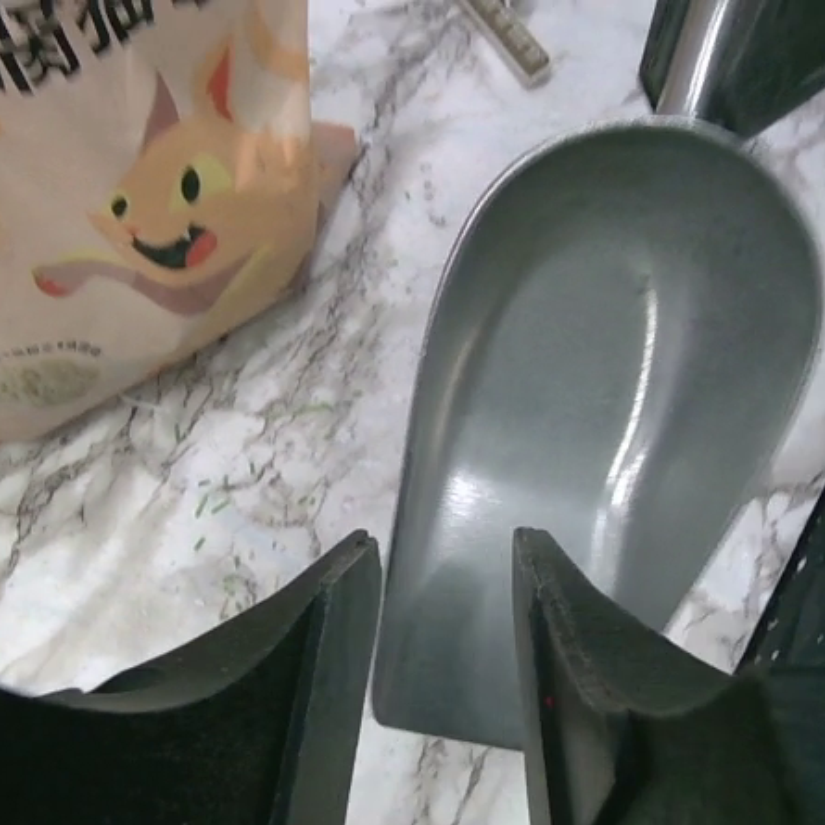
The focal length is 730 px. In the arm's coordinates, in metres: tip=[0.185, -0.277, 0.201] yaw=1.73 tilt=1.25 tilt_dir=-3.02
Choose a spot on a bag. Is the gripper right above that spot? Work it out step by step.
Bag: pixel (112, 180)
Where the gripper would land: (438, 563)
Offset right in the image ≈ -0.102 m
Offset up in the image ≈ 0.127 m
Image right, in the arm's axes = (cos(yaw), sin(yaw)) = (cos(1.73), sin(1.73)) = (-0.159, 0.987)
Image up, in the arm's axes = (-sin(yaw), cos(yaw)) = (-0.987, -0.159)
Move = offset right * image right + offset up * image up = -0.102 * (-0.159, 0.987) + 0.127 * (-0.987, -0.159) = (-0.109, -0.121) m
Target = tip + move = (0.185, -0.277) + (-0.109, -0.121) = (0.076, -0.398) m
Distance to move = sqrt((-0.109)^2 + (-0.121)^2) = 0.163 m
Lined up (within 0.02 m)? 0.163 >= 0.02, so no
